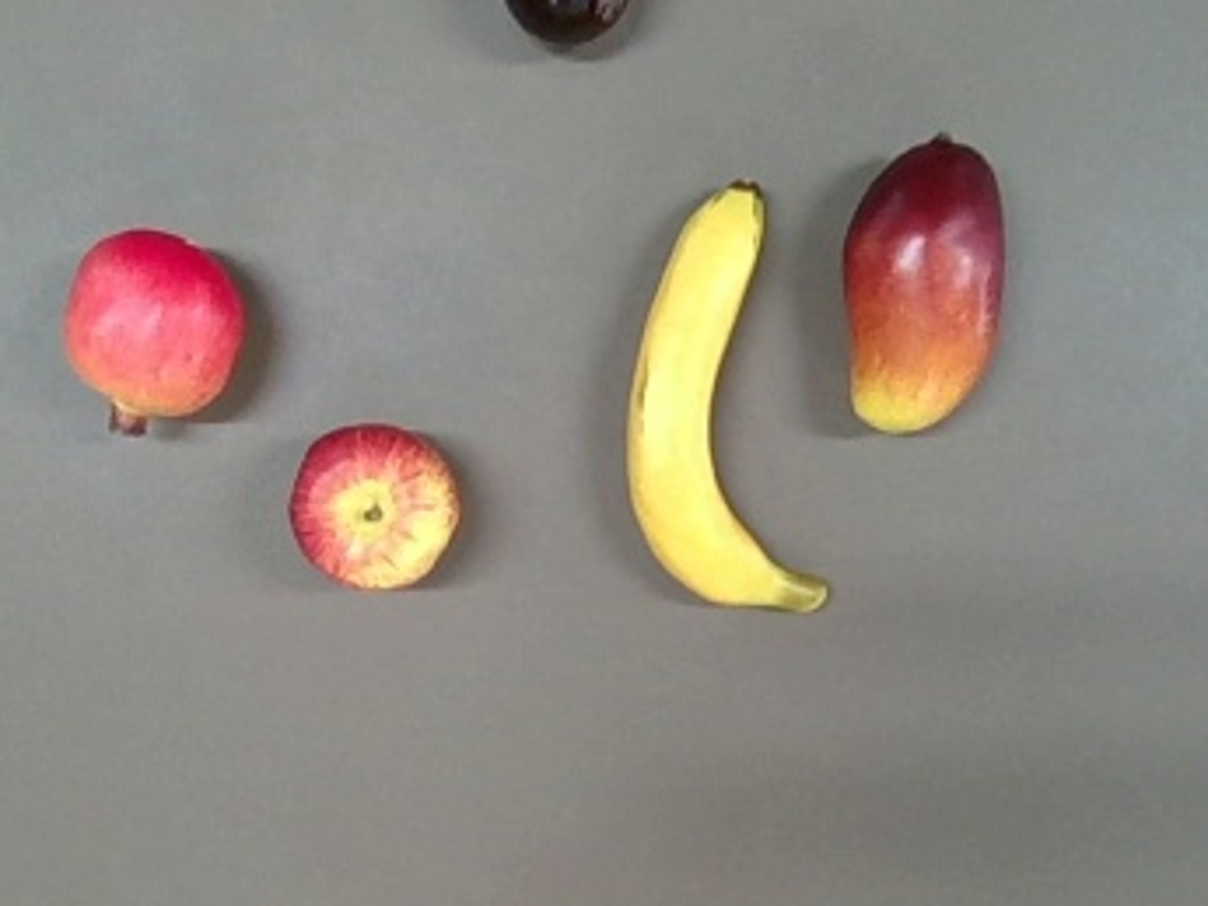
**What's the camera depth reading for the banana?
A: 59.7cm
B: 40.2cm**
A

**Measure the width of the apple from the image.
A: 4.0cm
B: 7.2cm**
B

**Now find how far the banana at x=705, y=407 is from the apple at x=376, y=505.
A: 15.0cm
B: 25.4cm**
A

